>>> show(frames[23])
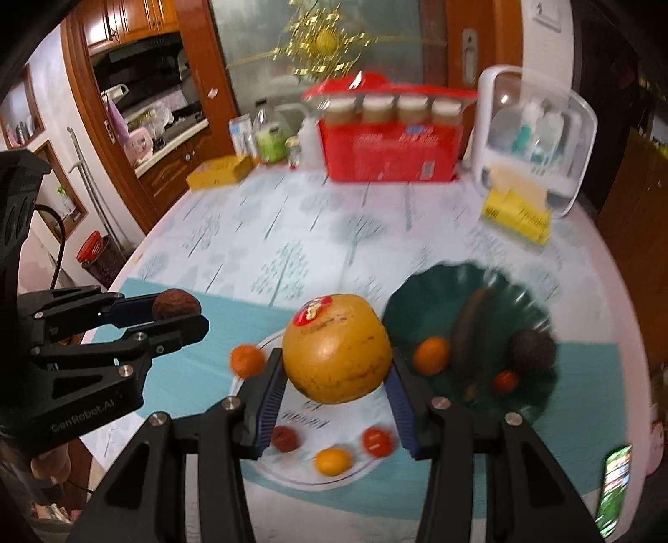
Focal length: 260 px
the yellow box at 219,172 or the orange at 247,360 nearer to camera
orange
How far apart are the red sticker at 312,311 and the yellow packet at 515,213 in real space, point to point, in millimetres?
414
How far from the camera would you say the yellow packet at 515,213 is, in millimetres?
339
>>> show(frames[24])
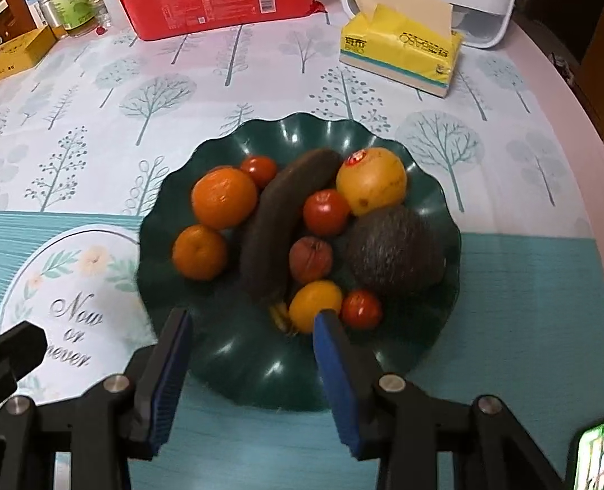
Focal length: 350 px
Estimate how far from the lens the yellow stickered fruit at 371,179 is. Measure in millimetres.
230
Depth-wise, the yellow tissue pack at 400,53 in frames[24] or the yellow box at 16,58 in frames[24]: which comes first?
yellow tissue pack
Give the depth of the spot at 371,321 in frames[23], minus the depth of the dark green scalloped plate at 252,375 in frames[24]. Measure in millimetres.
-109
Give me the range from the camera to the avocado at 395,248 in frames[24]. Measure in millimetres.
201
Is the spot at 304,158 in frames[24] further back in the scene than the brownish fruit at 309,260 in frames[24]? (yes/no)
Yes
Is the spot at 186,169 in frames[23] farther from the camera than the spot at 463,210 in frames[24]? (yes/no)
Yes
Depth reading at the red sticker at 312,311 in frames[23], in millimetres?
107
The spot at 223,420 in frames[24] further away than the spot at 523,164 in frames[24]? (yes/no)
No
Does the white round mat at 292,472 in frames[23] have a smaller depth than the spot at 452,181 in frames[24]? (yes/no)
Yes
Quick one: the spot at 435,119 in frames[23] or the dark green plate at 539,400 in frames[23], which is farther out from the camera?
spot at 435,119 in frames[23]
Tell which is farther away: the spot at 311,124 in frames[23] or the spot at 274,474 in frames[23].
spot at 311,124 in frames[23]
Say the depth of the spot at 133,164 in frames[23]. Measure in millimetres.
964
